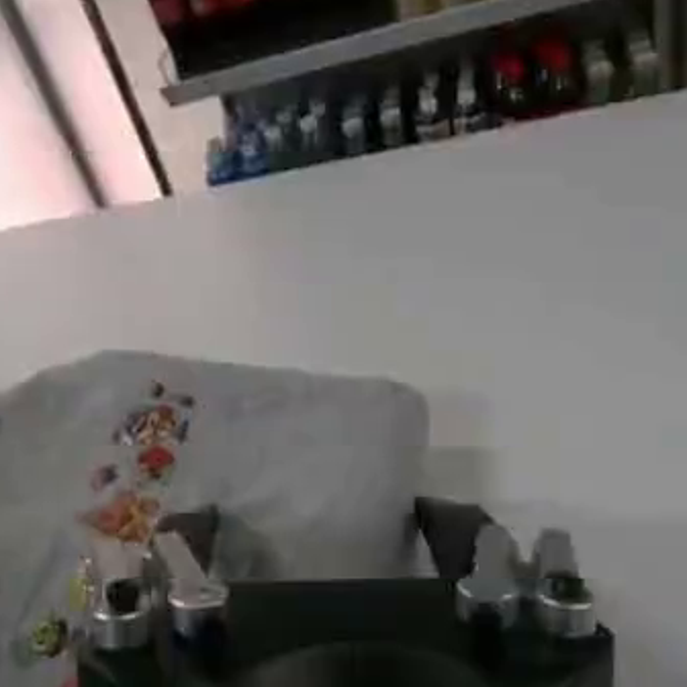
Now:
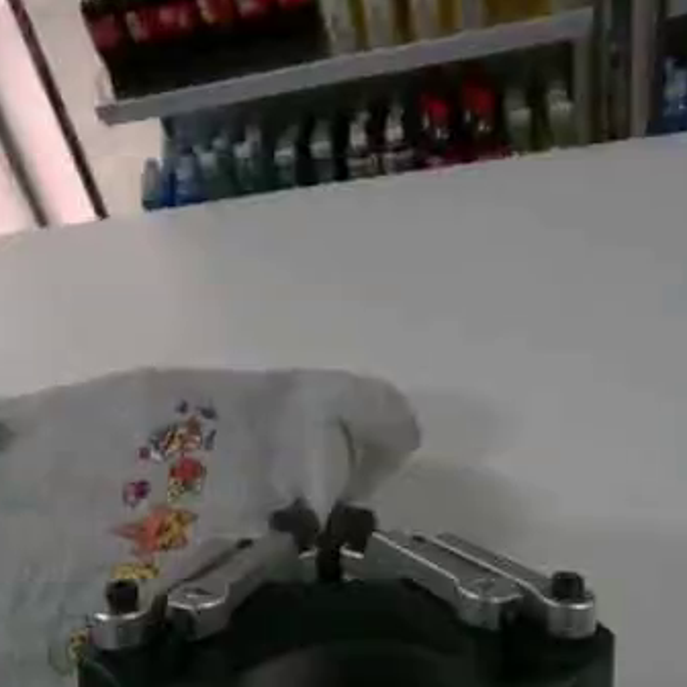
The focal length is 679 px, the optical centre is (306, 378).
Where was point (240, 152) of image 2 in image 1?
[305, 125]
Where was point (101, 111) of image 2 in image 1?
[164, 92]
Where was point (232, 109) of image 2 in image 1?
[295, 82]
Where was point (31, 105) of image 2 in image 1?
[91, 91]
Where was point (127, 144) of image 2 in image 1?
[190, 123]
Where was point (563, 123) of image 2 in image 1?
[648, 74]
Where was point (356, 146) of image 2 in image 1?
[426, 111]
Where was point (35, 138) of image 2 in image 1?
[96, 123]
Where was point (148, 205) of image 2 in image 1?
[212, 181]
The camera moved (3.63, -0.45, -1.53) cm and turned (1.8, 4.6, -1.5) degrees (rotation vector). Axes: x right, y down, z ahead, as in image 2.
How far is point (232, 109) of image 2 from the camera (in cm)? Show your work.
Same point in image 1: (295, 82)
Lens distortion: small
Without the rotation = (295, 82) rotated by (-1.8, -4.6, 1.5) degrees = (248, 105)
Parallax in x = 248 - 232 = 16 px
Pixels from centre = 248 - 306 = -58 px
Depth = (focal length · move right - pixels from centre · move ahead) / parallax = (679 · 3.63 - (-58) · (-1.53)) / 16 = (2464.77 - 88.74) / 16 = 2376.03 / 16 = 148.5 cm
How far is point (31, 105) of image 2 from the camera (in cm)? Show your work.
Same point in image 1: (91, 91)
Lens distortion: small
Without the rotation = (91, 91) rotated by (-1.8, -4.6, 1.5) degrees = (40, 102)
Parallax in x = 40 - 31 = 9 px, too small to triangulate
Estimated depth ≈ 199.5 cm
